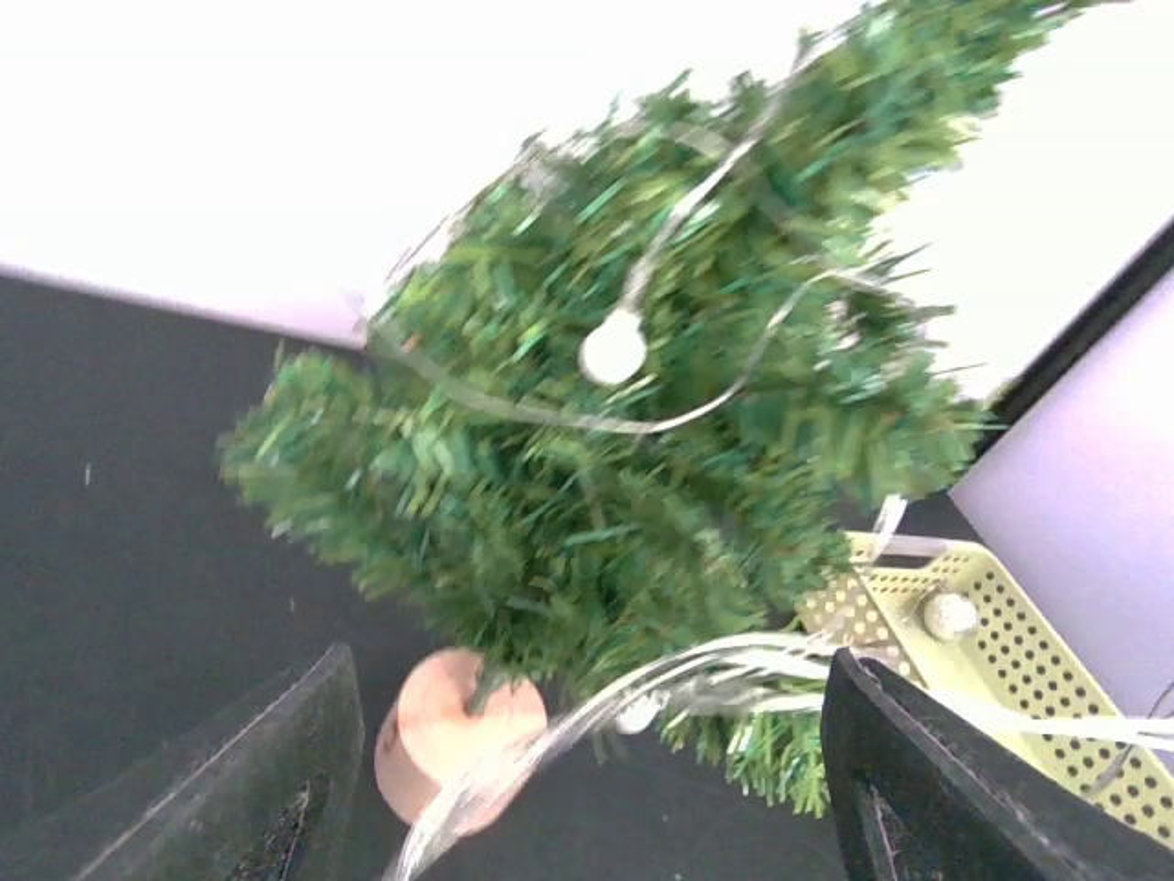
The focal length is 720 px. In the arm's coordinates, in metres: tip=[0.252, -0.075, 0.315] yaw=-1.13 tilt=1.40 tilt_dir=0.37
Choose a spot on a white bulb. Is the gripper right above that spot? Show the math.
White bulb: pixel (613, 353)
Going straight down, the gripper lands: below the image
Offset right in the image ≈ 0.006 m
Offset up in the image ≈ 0.107 m
Image right, in the arm's axes = (cos(yaw), sin(yaw)) = (cos(-1.13), sin(-1.13)) = (0.427, -0.904)
Image up, in the arm's axes = (-sin(yaw), cos(yaw)) = (0.904, 0.427)
Move = offset right × image right + offset up × image up = 0.006 × (0.427, -0.904) + 0.107 × (0.904, 0.427) = (0.099, 0.040) m
New position = tip + move = (0.252, -0.075) + (0.099, 0.040) = (0.351, -0.035) m
Distance to move = √(0.099² + 0.040²) = 0.107 m
Lined up (within 0.02 m)? 0.107 ≥ 0.02, so no
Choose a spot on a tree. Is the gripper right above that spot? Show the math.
Tree: pixel (573, 546)
Going straight down, the gripper lands: below the image
Offset right in the image ≈ 0.020 m
Offset up in the image ≈ 0.096 m
Image right, in the arm's axes = (cos(yaw), sin(yaw)) = (cos(-1.13), sin(-1.13)) = (0.427, -0.904)
Image up, in the arm's axes = (-sin(yaw), cos(yaw)) = (0.904, 0.427)
Move = offset right × image right + offset up × image up = 0.020 × (0.427, -0.904) + 0.096 × (0.904, 0.427) = (0.095, 0.023) m
New position = tip + move = (0.252, -0.075) + (0.095, 0.023) = (0.347, -0.052) m
Distance to move = √(0.095² + 0.023²) = 0.098 m
Lined up (within 0.02 m)? 0.098 ≥ 0.02, so no
